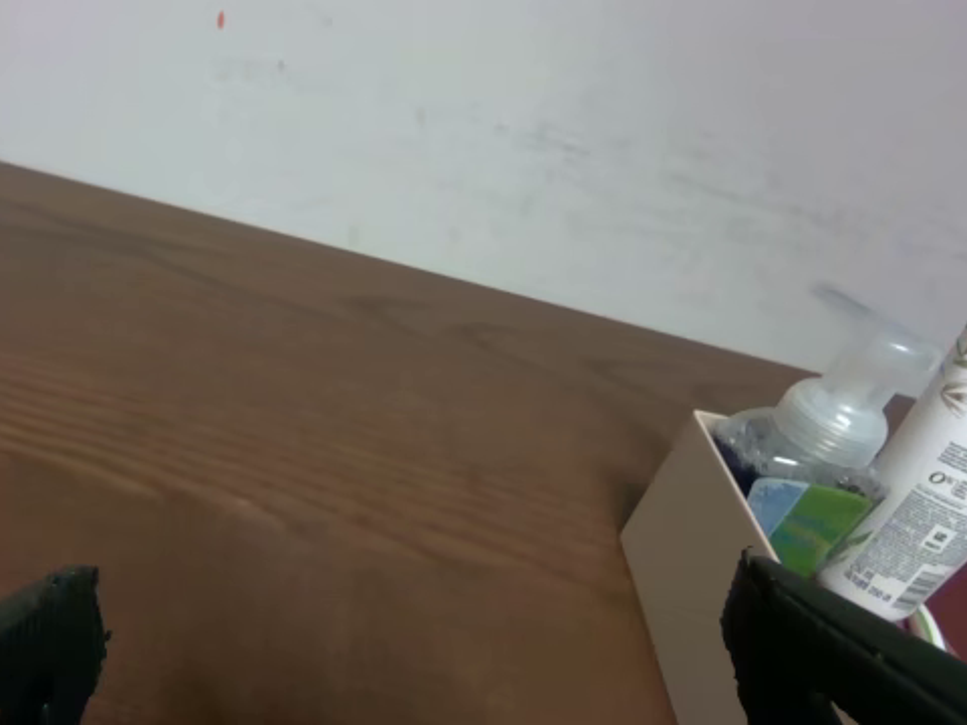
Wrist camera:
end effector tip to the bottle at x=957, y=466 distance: 31 centimetres
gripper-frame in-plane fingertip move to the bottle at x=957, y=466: right by 25 centimetres, down by 9 centimetres
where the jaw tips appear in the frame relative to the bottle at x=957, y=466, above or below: below
